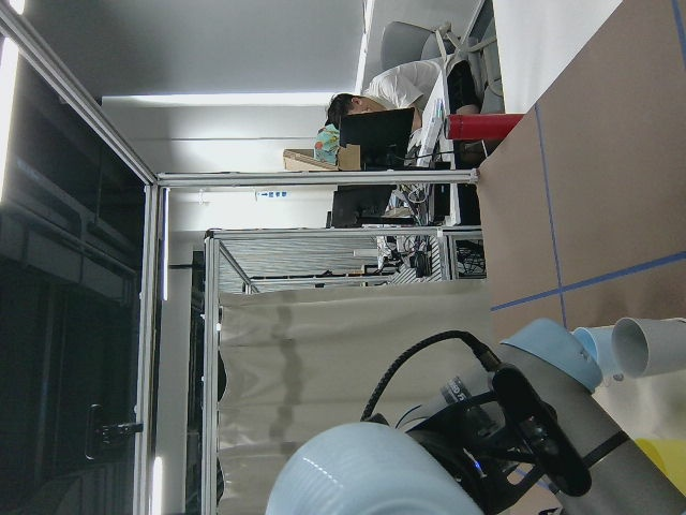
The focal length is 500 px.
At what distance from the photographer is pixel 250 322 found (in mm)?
1891

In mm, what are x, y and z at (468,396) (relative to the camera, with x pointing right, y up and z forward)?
(99, -112, 395)

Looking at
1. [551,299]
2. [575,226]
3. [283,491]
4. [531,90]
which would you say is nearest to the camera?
[283,491]

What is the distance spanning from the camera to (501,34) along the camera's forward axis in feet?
4.81

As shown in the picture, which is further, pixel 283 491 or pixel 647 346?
pixel 647 346

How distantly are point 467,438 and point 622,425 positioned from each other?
0.55 meters

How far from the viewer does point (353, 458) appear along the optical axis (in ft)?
0.79

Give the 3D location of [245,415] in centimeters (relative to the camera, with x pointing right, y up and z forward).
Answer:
(-36.1, -58.7, 182.3)

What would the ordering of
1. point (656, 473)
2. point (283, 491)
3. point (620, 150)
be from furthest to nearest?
point (620, 150), point (656, 473), point (283, 491)

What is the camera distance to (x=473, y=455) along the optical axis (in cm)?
36.2

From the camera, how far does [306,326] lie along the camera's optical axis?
188.6 cm

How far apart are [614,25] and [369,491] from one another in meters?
0.83

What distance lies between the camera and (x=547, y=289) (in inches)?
40.28

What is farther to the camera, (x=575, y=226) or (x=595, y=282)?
(x=575, y=226)

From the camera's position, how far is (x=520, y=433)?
0.36m

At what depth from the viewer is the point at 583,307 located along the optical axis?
2.906 ft

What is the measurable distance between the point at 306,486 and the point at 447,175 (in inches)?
49.24

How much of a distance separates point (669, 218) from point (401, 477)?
24.53 inches

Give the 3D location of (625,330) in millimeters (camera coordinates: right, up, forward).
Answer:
(368, -98, 648)

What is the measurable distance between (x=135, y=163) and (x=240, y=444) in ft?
3.55

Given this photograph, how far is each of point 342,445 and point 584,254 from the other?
761 millimetres

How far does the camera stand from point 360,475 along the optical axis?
0.746ft

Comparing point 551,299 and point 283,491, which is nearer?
point 283,491
